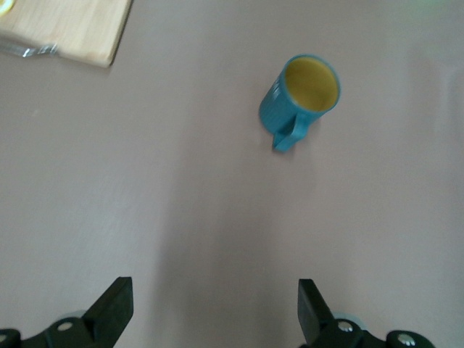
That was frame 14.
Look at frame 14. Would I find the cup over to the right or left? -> right
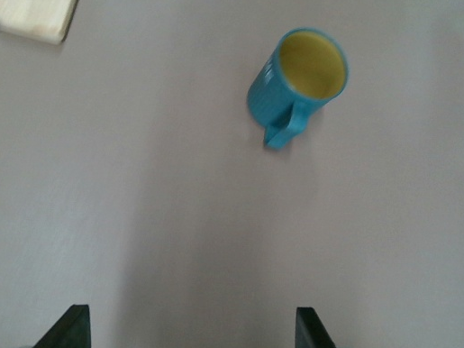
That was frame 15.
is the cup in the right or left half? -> right
